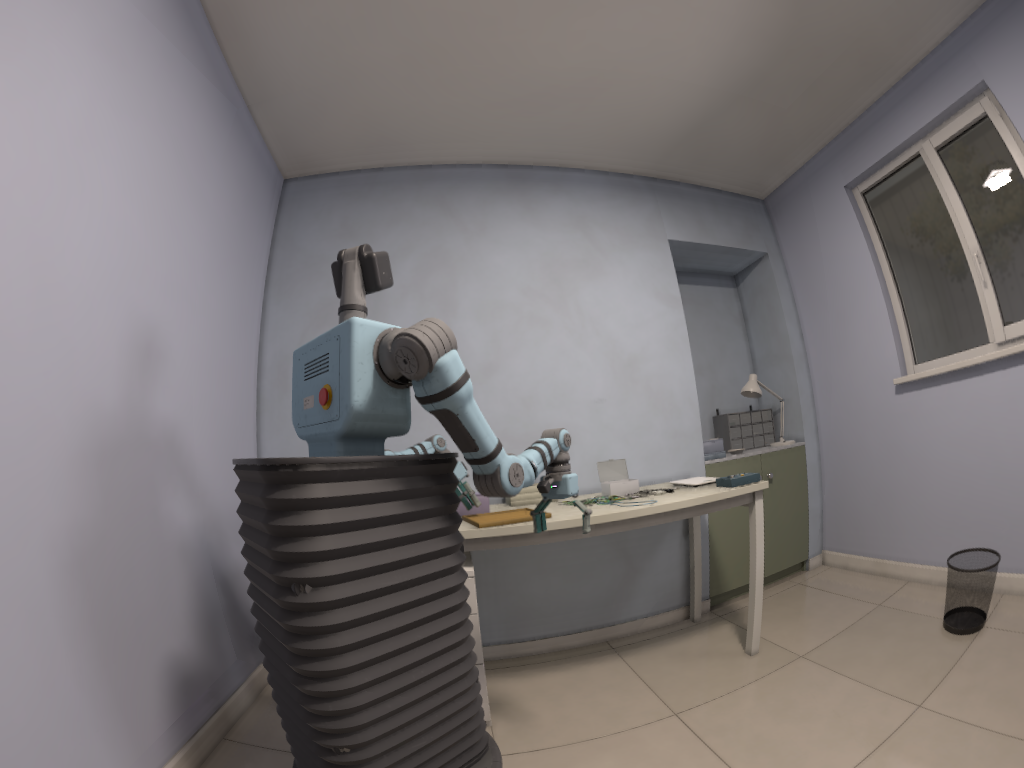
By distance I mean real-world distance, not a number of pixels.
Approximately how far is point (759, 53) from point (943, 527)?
236.4 cm

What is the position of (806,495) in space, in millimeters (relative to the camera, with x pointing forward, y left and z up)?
(1942, -1775, -672)

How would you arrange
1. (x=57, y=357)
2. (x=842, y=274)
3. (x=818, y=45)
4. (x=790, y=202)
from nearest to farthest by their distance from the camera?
(x=57, y=357), (x=818, y=45), (x=842, y=274), (x=790, y=202)

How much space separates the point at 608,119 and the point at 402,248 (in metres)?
1.212

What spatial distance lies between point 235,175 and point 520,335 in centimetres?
149.7

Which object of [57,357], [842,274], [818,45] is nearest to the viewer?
[57,357]

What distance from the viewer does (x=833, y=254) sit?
5.859 feet

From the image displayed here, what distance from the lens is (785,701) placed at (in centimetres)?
83.8

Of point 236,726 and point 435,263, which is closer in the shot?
point 236,726

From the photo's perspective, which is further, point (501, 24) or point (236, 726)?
point (501, 24)

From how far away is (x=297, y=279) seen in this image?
5.731 feet

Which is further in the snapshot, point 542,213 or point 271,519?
point 542,213

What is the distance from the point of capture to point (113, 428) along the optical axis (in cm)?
68.8

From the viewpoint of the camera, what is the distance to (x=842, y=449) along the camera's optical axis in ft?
5.983

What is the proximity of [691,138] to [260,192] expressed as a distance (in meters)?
2.244

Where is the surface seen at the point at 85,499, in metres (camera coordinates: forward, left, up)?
(0.547, 1.002, -0.271)

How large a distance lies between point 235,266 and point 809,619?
119.07 inches

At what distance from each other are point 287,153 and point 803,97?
2664mm

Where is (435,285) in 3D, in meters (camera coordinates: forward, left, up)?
(1.837, 0.357, 0.459)

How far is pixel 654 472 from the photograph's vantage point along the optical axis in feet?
5.996

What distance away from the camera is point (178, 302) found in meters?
1.009

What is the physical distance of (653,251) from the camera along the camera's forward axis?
6.719 feet

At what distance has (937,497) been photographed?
3.723 ft
